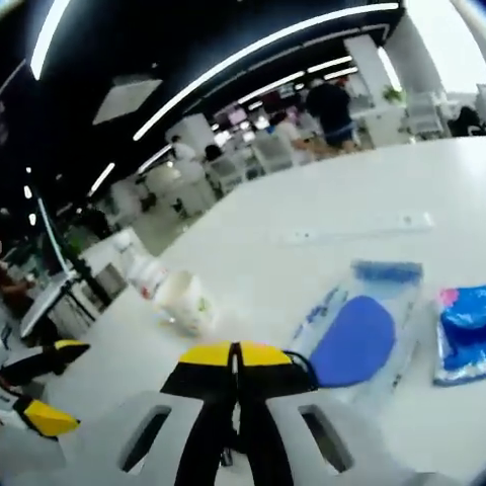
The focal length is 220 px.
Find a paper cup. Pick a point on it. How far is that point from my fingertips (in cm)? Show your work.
Where the fingertips would meet: pixel (250, 334), depth ~ 12.8 cm
Paper cup: pixel (181, 296), depth ~ 26.0 cm
Ahead = object depth - fingertip depth = 26.0 - 12.8 = 13.2 cm
Right of the fingertips ~ -7.4 cm
Down from the fingertips ~ 0.7 cm
Distance = sqrt(ahead**2 + right**2 + down**2) = sqrt(13.2**2 + (-7.4)**2 + 0.7**2) = 15.1 cm
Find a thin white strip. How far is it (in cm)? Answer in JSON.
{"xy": [294, 76], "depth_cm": 390.9}
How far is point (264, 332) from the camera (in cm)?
25.2
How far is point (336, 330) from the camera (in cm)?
19.1
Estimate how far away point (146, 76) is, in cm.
222.8
